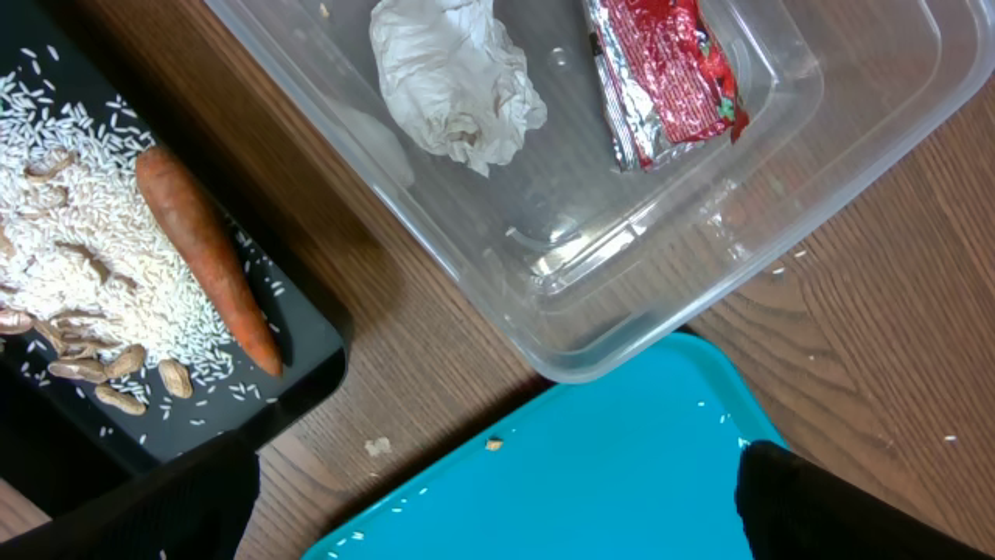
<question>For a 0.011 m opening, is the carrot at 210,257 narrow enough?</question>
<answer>no</answer>
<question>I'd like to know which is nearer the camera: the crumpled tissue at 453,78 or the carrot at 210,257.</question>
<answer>It looks like the crumpled tissue is nearer.</answer>
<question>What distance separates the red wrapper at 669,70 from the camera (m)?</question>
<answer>Depth: 0.218 m.</answer>
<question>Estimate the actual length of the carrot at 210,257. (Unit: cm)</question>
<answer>That's around 11.6 cm.</answer>
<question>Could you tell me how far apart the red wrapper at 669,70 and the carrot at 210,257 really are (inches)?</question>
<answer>It's about 9.1 in.</answer>
